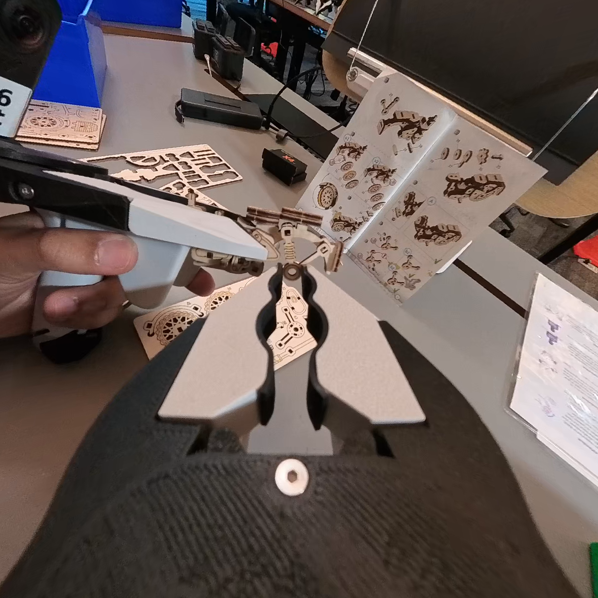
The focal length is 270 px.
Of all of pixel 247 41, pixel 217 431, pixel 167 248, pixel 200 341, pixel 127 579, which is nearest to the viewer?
pixel 127 579

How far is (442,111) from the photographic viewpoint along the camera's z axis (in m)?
0.24

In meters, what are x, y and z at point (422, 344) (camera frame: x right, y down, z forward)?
(0.124, 0.045, 0.278)

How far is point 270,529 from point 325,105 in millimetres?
2773

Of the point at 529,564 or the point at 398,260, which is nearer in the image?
the point at 529,564

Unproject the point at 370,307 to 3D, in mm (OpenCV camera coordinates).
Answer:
(74, 8, 286)

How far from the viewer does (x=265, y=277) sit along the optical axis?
0.382 ft

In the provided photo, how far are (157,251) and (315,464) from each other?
0.12m

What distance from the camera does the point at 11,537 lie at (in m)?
0.13

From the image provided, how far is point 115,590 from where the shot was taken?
39 mm

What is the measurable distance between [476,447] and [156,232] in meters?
0.13

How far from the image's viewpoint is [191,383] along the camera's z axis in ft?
0.24

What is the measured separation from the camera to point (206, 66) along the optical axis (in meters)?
0.57

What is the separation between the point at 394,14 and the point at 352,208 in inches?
7.55

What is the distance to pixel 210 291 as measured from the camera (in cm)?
18.7

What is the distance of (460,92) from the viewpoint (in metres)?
0.25

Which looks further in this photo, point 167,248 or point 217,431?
point 167,248

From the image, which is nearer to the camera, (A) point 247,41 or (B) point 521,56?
(B) point 521,56

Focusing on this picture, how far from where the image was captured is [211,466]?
0.170 ft

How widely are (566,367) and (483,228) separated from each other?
210 millimetres

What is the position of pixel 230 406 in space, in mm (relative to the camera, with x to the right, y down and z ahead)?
(-17, 26, 67)

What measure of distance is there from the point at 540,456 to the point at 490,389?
5.9 centimetres

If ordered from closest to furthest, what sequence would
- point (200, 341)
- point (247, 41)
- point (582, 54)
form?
point (200, 341) < point (582, 54) < point (247, 41)
